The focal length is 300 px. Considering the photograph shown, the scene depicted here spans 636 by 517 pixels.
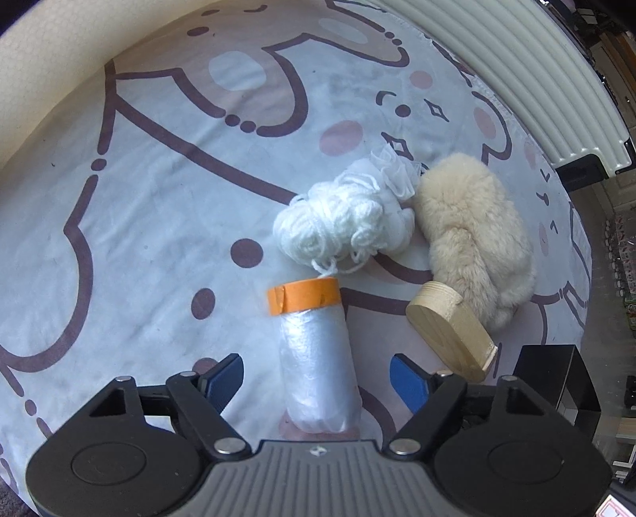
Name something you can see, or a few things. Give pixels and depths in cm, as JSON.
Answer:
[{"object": "plastic roll", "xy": [316, 358], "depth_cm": 15.9}]

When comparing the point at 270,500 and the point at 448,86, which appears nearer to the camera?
the point at 270,500

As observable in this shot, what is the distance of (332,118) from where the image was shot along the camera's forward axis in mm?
226

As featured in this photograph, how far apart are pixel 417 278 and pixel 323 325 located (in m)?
0.107

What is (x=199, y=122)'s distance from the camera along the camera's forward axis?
0.193 meters

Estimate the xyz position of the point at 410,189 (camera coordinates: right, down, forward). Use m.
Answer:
(0.064, -0.070, 0.191)

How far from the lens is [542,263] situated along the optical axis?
11.94 inches

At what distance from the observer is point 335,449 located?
61 millimetres

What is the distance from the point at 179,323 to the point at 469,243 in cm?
20.3

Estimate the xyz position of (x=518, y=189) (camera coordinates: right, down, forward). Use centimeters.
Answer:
(26.2, -13.2, 30.6)

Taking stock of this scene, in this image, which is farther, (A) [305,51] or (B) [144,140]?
(A) [305,51]

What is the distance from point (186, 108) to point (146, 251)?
12.4 cm

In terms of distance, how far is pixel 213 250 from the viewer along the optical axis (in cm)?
18.6

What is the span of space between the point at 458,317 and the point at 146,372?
0.695 ft

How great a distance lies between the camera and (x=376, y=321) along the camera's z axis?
0.701ft

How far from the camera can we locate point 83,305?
15.4cm

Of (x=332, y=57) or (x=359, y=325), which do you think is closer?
(x=359, y=325)

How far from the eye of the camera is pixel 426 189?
7.85 inches
